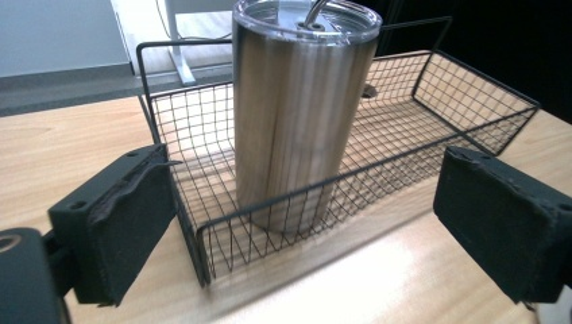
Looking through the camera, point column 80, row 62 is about 1.46 meters away.
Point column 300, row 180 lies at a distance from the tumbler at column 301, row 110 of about 0.06 meters.
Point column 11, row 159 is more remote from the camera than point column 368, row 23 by 0.12 meters.
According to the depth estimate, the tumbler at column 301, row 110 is 0.17 meters from the camera.
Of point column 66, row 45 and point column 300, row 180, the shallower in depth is point column 300, row 180.
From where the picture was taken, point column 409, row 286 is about 0.23 meters away.
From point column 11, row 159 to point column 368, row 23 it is 0.35 meters.
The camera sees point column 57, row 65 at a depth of 1.43 meters.
